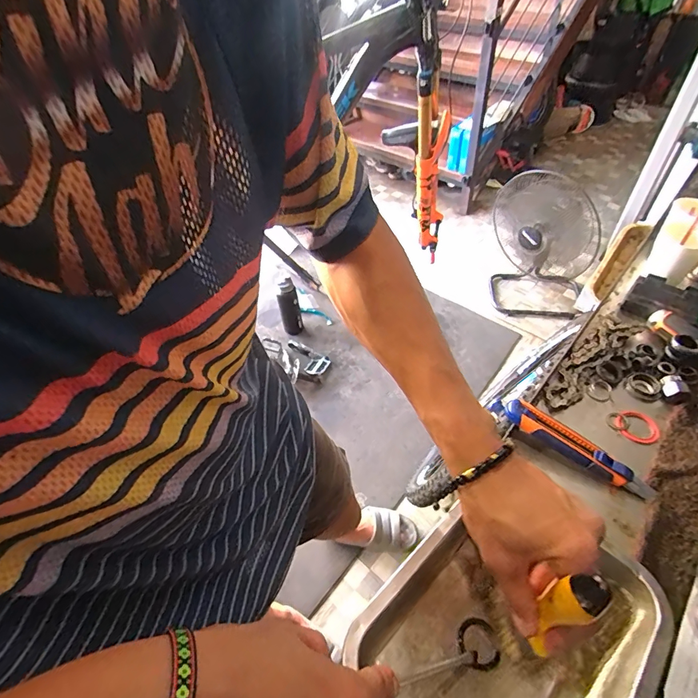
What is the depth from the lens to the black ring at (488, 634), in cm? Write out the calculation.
Edges: (478, 617), (478, 670)
Real size across the line of sight ≈ 4.6 cm
Size in the image = 670 - 617 = 53 px
Focal length ≈ 400 px
Distance = focal length * real size / size in the image = 400 * 4.6 / 53 = 34.7 cm
